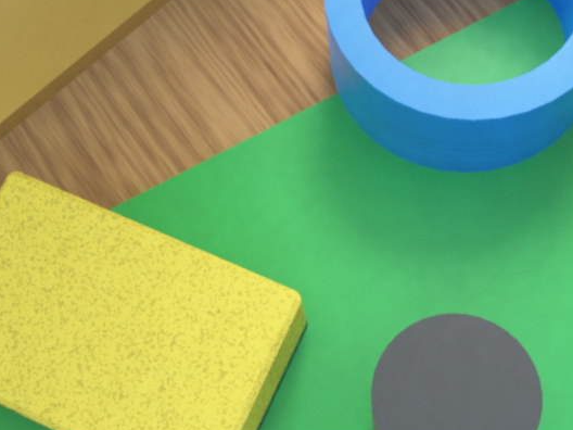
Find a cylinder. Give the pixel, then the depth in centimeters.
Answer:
[454,405], 34.0 centimeters

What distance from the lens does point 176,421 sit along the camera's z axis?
36.4cm

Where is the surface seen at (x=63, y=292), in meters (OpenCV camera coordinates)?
(-0.074, 0.026, 0.381)

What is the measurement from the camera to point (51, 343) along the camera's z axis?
37.6 cm

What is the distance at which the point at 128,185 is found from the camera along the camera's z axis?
435mm

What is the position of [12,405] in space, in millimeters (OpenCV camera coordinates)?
(-89, 62, 371)

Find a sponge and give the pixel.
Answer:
(115, 337)

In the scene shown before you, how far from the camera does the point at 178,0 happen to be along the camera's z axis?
0.459 meters

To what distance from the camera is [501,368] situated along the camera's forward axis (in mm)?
342

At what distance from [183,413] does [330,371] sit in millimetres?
62

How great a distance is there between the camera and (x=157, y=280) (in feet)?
1.247

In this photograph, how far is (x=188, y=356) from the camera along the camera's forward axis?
0.371 metres

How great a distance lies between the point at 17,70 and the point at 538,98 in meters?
0.198

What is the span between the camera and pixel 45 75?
0.442 meters
